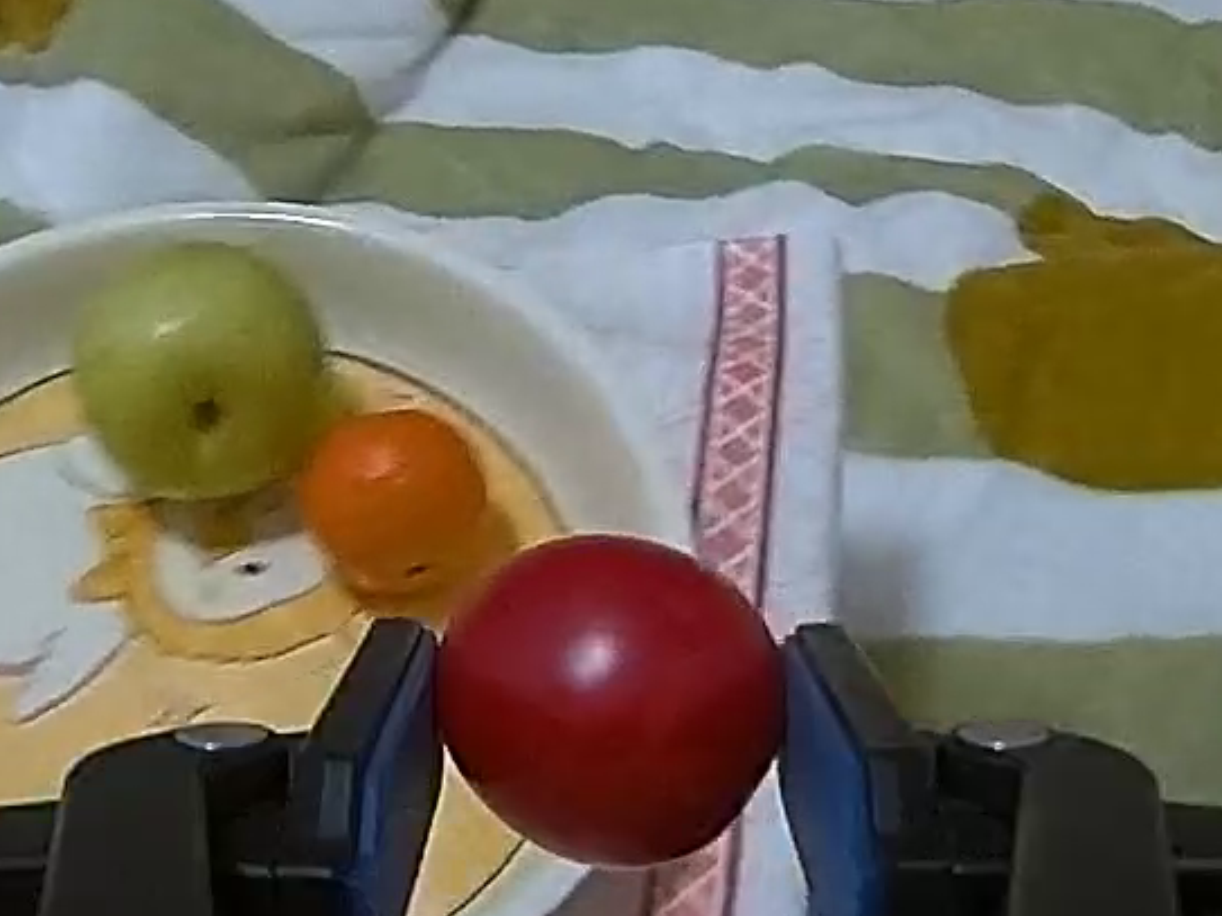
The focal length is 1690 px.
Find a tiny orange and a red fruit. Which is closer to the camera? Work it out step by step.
Tiny orange: at (392, 489), depth ≈ 32.1 cm
Red fruit: at (604, 683), depth ≈ 13.1 cm
Compare the depths: 13.1 < 32.1
Closer to the camera: red fruit
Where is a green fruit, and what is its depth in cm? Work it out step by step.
Pixel: (205, 397)
Edges: (175, 244), (226, 498)
Size in the image = √((226 − 175)² + (498 − 244)²) = 259 px
Actual size ≈ 5.3 cm
Depth = focal length × actual size ÷ size in the image = 1690 × 5.3 ÷ 259 = 34.6 cm
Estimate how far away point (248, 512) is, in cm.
35.4
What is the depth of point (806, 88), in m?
0.759
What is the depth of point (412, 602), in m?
0.335
